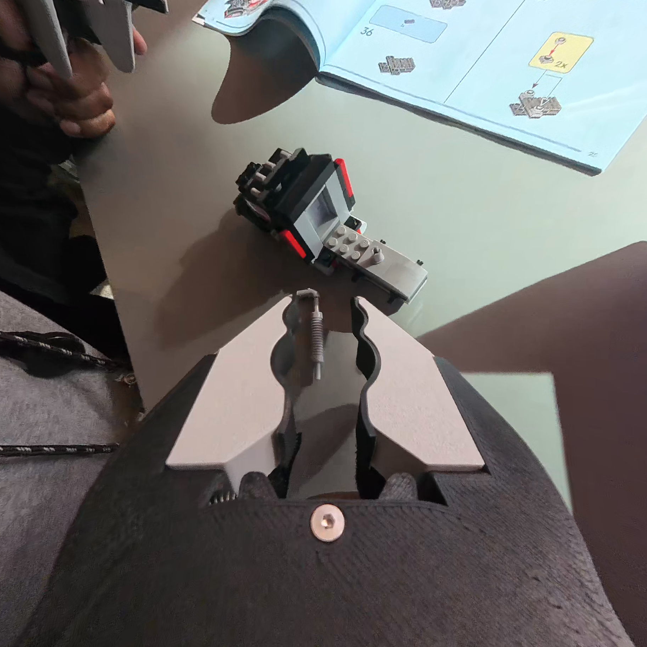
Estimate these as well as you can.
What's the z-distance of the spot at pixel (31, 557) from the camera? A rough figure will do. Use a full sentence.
The distance from the camera to the spot at pixel (31, 557) is 0.14 metres.
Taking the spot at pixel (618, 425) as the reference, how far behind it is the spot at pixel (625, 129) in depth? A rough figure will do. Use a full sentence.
The depth gap between the spot at pixel (618, 425) and the farther spot at pixel (625, 129) is 0.03 metres.
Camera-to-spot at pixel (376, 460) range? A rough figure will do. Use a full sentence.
Measured from the camera, the spot at pixel (376, 460) is 0.07 metres away.
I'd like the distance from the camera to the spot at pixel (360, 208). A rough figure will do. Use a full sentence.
The estimated depth of the spot at pixel (360, 208) from the camera is 0.18 metres.
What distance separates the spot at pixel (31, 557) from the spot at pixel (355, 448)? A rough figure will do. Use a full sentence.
The spot at pixel (31, 557) and the spot at pixel (355, 448) sit about 0.17 metres from each other.
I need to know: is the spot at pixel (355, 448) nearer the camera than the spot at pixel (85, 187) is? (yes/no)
Yes.
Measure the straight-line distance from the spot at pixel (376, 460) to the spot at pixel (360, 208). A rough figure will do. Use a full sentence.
Taking depth into account, the spot at pixel (376, 460) and the spot at pixel (360, 208) are 0.15 metres apart.
